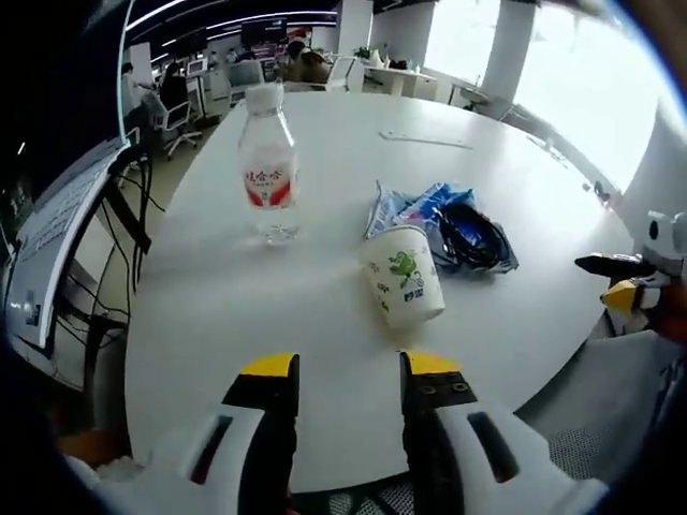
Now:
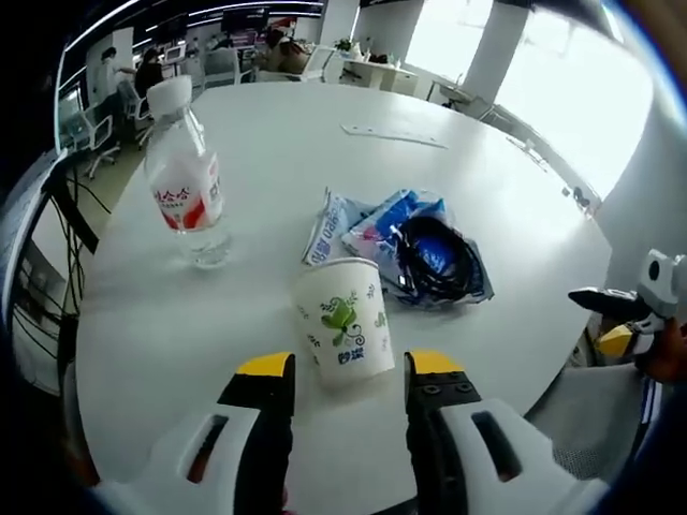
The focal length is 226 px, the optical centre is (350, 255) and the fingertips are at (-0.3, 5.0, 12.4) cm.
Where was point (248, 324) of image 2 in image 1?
[318, 287]
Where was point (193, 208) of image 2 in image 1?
[280, 188]
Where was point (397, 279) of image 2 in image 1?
[441, 248]
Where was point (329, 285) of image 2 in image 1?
[393, 244]
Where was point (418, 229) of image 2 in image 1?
[453, 212]
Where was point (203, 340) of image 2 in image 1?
[275, 303]
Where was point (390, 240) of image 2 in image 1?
[433, 218]
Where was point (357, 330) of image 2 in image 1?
[418, 275]
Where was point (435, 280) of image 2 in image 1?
[471, 251]
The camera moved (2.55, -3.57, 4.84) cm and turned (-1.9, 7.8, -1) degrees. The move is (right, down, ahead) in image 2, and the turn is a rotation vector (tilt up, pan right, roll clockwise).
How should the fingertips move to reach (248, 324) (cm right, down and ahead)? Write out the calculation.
Match in image 1: (318, 287)
Lens distortion: too large to triangulate
Depth by eye ≈ 17.4 cm
Right of the camera ≈ -8.8 cm
Down from the camera ≈ 5.9 cm
Offset = (right, down, depth) - fingertips = (-8.8, 5.9, 17.4) - (-0.3, 5.0, 12.4) = (-8.5, 0.9, 5.0) cm
Between the fingers? no
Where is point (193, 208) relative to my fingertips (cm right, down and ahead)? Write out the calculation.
Match in image 1: (280, 188)
Lens distortion: too large to triangulate
Depth by eye ≈ 13.1 cm
Right of the camera ≈ -11.2 cm
Down from the camera ≈ -3.4 cm
Offset = (right, down, depth) - fingertips = (-11.2, -3.4, 13.1) - (-0.3, 5.0, 12.4) = (-10.9, -8.4, 0.7) cm
Between the fingers? no
